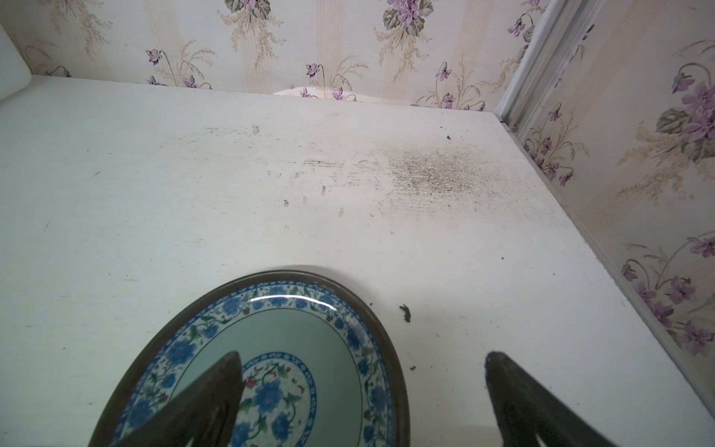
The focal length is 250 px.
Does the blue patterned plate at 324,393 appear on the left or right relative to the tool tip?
left
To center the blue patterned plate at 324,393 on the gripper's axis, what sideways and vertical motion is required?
0.021 m left, 0.062 m down
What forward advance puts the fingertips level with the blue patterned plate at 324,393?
0.027 m
